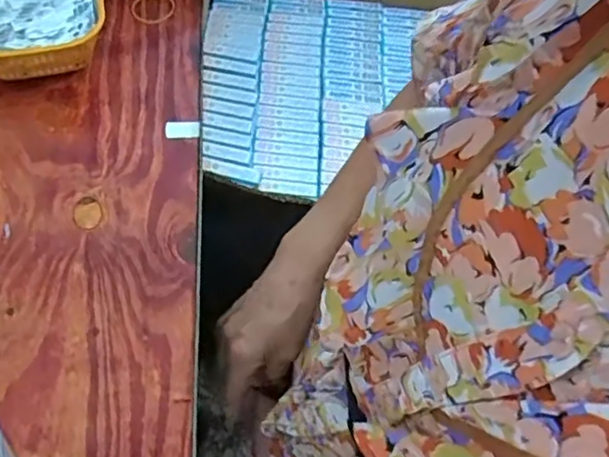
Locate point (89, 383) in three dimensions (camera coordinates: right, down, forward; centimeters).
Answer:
(-15.7, 11.4, 39.7)

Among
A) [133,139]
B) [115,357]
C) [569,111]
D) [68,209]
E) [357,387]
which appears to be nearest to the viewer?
[569,111]

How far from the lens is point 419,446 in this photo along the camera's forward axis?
28.1 cm

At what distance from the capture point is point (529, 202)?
235 mm

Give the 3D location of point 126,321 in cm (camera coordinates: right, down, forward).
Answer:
(-13.8, 7.2, 42.0)

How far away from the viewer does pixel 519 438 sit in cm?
23.2

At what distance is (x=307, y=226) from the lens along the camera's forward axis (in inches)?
19.33

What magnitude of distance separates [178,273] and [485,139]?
10.71 inches

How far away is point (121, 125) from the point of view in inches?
19.44

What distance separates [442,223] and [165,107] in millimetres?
327

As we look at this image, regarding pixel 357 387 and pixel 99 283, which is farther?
pixel 99 283

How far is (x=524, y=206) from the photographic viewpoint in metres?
0.237

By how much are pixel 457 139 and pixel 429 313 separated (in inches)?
3.30

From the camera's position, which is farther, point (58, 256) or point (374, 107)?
point (374, 107)

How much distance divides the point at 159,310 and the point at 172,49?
26.7 cm

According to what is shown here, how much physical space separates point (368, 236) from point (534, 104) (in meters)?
0.106

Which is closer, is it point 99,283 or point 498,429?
point 498,429

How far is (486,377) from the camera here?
25.2cm

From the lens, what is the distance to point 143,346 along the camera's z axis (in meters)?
0.415

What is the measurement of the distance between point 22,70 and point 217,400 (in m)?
0.717

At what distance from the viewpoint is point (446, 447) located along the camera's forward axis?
10.57 inches

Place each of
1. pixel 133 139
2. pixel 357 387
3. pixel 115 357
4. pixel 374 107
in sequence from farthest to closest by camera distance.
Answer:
pixel 374 107
pixel 133 139
pixel 115 357
pixel 357 387

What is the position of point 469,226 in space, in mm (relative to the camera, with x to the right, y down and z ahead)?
(68, -1, 254)
